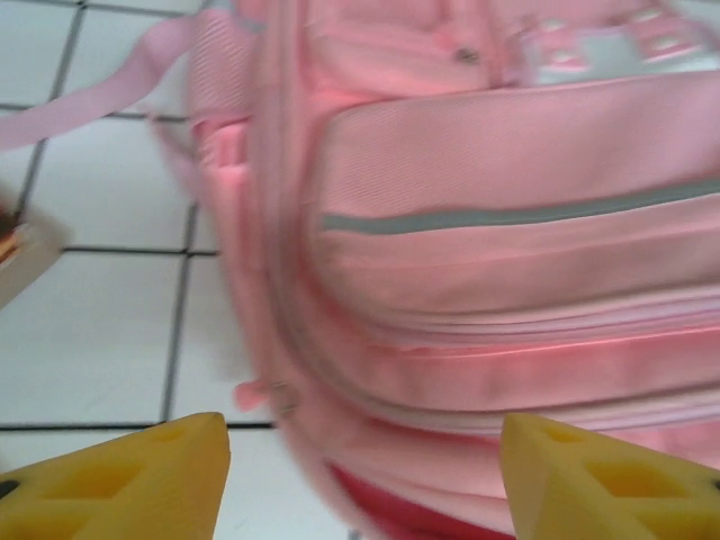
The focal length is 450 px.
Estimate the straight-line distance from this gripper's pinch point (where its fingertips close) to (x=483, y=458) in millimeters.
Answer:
99

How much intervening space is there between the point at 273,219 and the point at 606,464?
6.67 inches

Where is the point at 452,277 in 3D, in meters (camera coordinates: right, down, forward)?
(0.042, 0.002, 0.199)

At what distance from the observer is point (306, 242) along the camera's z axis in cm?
20.4

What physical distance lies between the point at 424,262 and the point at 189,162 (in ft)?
0.58

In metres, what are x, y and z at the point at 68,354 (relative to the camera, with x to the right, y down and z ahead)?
(-0.157, 0.044, 0.238)

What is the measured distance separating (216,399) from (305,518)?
0.08 m

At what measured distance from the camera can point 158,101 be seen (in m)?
0.31

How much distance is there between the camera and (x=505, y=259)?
0.20 m

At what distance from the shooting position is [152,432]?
0.08 metres

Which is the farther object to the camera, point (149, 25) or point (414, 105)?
point (149, 25)

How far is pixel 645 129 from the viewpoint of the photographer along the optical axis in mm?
224

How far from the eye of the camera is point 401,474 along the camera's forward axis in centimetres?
17.6

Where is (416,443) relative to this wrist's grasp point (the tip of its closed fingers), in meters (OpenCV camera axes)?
(0.022, 0.034, 0.083)

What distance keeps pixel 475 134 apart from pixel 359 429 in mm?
160

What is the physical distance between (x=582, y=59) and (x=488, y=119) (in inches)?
3.80

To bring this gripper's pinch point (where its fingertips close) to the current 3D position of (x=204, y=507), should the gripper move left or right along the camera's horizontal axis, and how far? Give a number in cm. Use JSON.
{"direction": "left", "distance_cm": 3.0}

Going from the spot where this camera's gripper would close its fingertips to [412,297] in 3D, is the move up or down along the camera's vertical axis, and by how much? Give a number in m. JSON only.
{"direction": "up", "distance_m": 0.023}

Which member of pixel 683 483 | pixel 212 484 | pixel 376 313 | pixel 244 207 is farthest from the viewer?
pixel 244 207

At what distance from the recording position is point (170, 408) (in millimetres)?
235

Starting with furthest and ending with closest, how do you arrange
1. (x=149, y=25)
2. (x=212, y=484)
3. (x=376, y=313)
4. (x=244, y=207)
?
(x=149, y=25) → (x=244, y=207) → (x=376, y=313) → (x=212, y=484)

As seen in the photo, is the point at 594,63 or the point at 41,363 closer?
the point at 41,363

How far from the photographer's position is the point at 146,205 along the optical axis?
27.7 centimetres

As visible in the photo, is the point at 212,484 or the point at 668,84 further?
the point at 668,84

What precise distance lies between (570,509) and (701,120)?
0.23 metres

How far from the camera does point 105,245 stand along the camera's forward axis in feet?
0.86

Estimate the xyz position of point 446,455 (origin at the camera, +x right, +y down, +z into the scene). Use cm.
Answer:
(3.5, 7.2, 17.4)
